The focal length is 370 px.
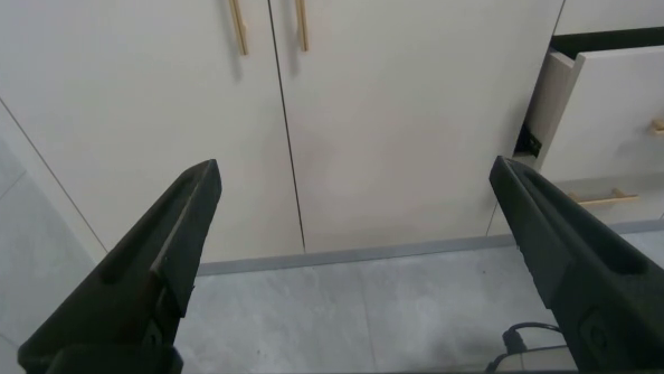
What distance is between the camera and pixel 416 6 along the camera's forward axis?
1.610ft

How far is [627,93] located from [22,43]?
0.858m

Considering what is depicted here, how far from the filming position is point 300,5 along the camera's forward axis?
1.478 feet

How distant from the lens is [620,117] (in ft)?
1.921

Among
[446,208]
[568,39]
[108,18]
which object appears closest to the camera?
[108,18]

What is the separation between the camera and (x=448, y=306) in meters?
0.798

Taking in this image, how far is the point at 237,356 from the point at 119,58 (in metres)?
0.580

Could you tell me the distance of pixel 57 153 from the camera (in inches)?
22.54

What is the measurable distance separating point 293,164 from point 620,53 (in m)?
0.513

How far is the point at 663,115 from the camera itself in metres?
0.593

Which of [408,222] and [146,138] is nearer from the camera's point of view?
[146,138]

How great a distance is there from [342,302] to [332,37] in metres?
0.561

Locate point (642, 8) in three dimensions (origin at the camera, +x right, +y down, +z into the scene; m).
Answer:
(0.447, -0.257, 0.525)

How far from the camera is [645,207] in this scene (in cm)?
80.1

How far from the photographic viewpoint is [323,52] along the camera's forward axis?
1.698ft

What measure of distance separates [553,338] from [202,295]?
0.758 m

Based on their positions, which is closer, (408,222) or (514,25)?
(514,25)

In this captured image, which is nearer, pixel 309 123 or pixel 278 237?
pixel 309 123

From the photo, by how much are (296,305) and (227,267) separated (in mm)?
193

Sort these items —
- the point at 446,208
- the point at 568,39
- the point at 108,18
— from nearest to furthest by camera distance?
the point at 108,18 → the point at 568,39 → the point at 446,208

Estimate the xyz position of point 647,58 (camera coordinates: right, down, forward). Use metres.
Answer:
(0.453, -0.184, 0.523)

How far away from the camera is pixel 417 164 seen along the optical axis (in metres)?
0.664

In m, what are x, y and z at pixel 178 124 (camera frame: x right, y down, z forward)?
(-0.239, -0.096, 0.566)
